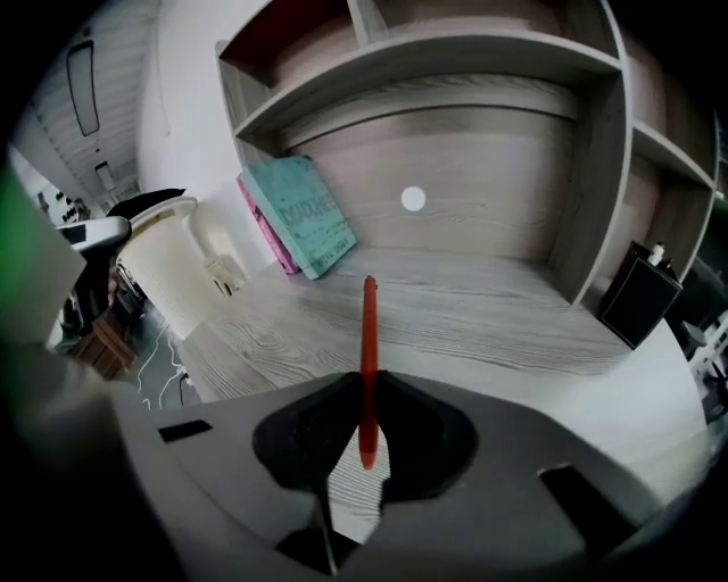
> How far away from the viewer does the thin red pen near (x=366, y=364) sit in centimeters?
I'd say 11.3 cm.
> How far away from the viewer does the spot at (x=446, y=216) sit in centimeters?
I'd say 31.2 cm.
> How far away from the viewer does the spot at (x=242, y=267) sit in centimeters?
I'd say 88.3 cm.
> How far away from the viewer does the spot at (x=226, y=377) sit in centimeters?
I'd say 19.2 cm.
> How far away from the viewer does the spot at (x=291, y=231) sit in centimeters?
I'd say 29.4 cm.
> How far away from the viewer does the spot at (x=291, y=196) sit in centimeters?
I'd say 29.8 cm.
